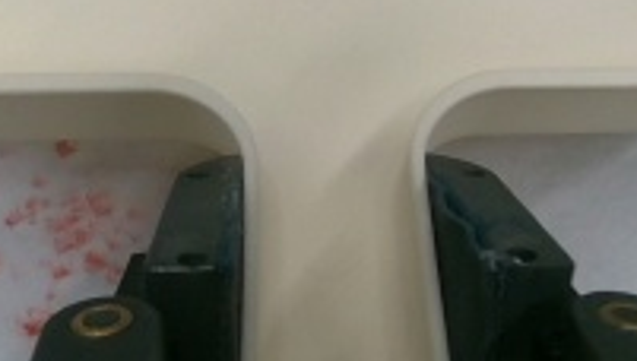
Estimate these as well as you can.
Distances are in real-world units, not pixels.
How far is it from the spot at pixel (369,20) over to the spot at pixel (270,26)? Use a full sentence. Taking depth into account, the spot at pixel (369,20) and the spot at pixel (270,26) are 1.7 centimeters apart.
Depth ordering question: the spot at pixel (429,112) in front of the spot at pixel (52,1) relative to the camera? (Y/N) Y
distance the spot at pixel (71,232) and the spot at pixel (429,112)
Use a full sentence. A straight line from the spot at pixel (71,232) to the spot at pixel (429,112) would be 7.5 centimeters long.
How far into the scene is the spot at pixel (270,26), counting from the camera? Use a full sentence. The range from the camera to the spot at pixel (270,26) is 12.3 centimeters.
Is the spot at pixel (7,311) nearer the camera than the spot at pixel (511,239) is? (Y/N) N
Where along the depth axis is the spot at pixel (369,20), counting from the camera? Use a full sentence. The camera sees the spot at pixel (369,20) at a depth of 12.4 centimeters.
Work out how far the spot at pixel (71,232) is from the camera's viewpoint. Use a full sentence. The depth of the spot at pixel (71,232) is 13.4 centimeters.
